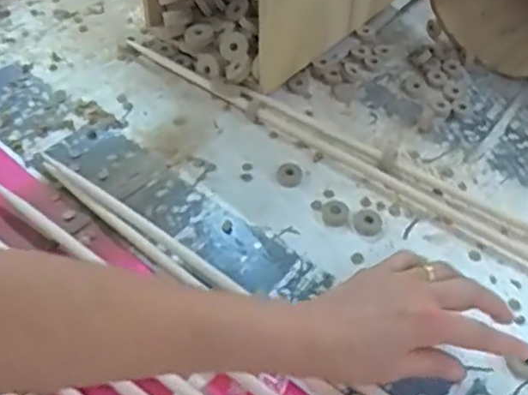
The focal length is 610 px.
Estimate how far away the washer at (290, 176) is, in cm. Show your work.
Edges: (275, 175), (302, 175)
Physical span ~ 2.7 cm
Span in the image = 302 - 275 = 27 px
Distance = focal length * physical span / span in the image = 610 * 2.7 / 27 = 61.0 cm
